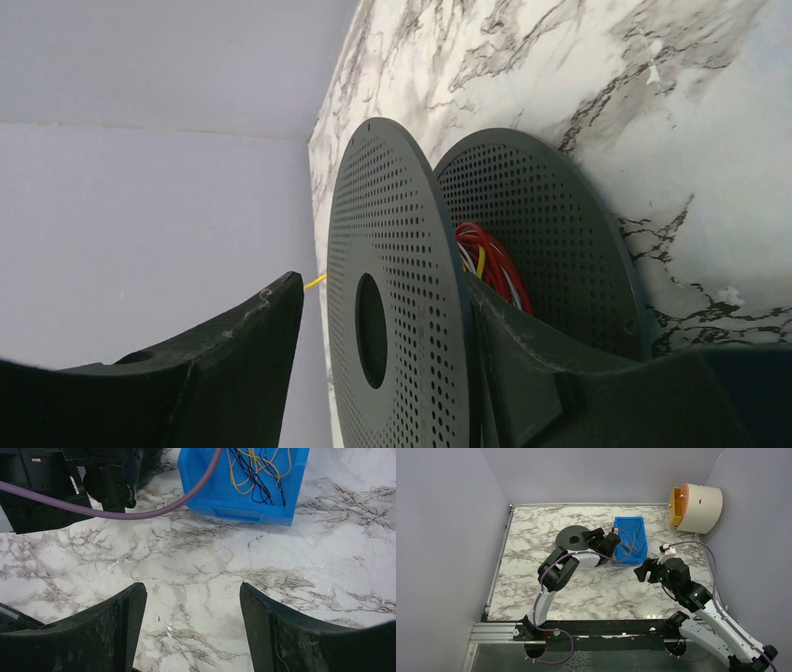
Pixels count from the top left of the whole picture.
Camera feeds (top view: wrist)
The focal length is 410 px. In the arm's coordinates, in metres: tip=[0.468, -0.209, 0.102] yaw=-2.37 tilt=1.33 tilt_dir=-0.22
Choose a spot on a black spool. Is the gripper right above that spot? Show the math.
Black spool: pixel (392, 281)
Where the gripper would land: (407, 279)
Offset right in the picture ≈ -0.016 m
Offset up in the picture ≈ -0.002 m
Picture right, in the arm's axes = (cos(yaw), sin(yaw)) = (cos(-2.37), sin(-2.37)) = (-0.717, -0.697)
Picture up, in the arm's axes = (-sin(yaw), cos(yaw)) = (0.697, -0.717)
Move = offset right · picture right + offset up · picture up = -0.016 · (-0.717, -0.697) + (-0.002) · (0.697, -0.717) = (0.010, 0.013) m
New position = tip + move = (0.468, -0.209) + (0.010, 0.013) = (0.478, -0.196) m
Length of the move = √(0.010² + 0.013²) = 0.016 m
Lined up (within 0.02 m)? 0.016 < 0.02, so yes
